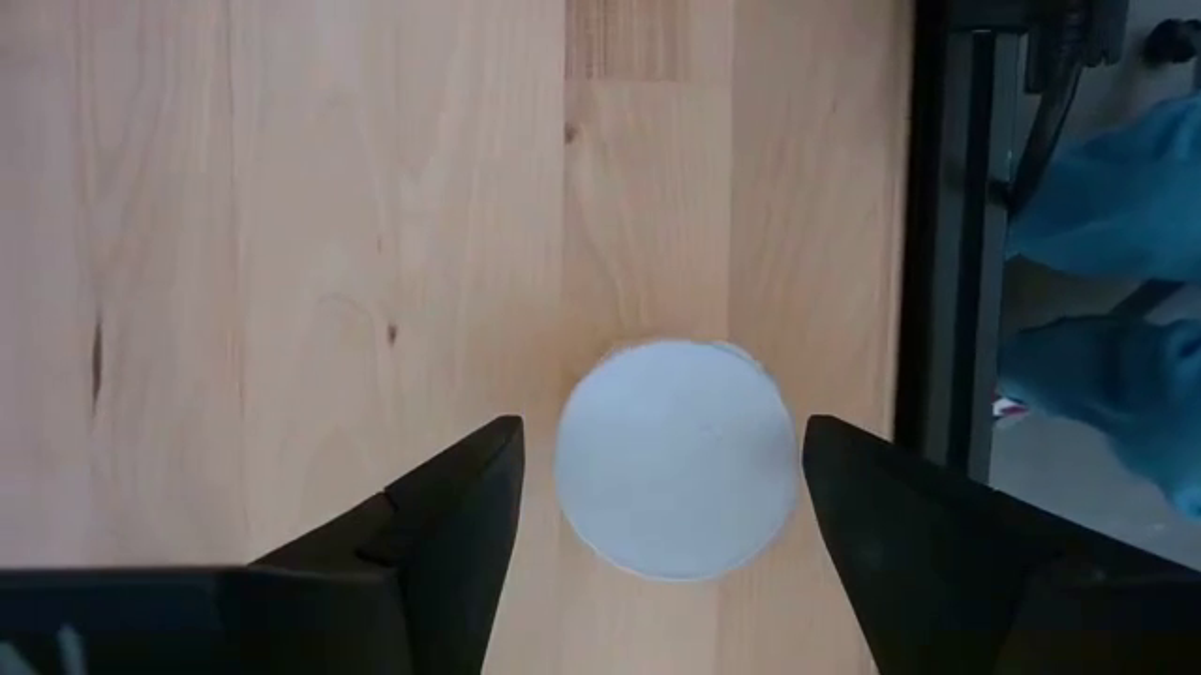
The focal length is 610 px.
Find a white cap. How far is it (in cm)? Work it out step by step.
Position in the image: (676, 492)
Opposite edges: (676, 340), (676, 580)
Size in pixels = 580 − 340 = 240 px
Real size ≈ 4.4 cm
Distance = focal length × real size / size in pixels = 610 × 4.4 / 240 = 11.2 cm
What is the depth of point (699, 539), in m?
0.109
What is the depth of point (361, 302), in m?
0.173
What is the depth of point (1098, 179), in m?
0.501
